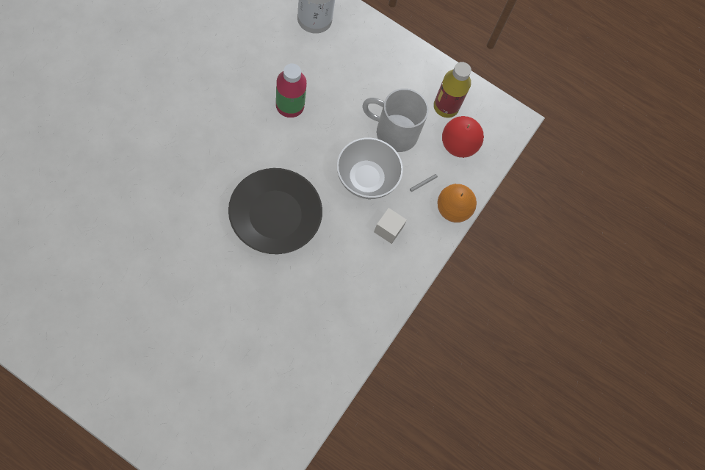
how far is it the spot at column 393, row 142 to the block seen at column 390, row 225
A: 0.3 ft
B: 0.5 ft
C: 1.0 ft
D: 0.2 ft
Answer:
B
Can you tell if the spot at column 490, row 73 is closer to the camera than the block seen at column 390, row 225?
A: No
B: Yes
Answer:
A
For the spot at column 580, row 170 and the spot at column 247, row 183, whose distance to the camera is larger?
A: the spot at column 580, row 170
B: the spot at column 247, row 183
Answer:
A
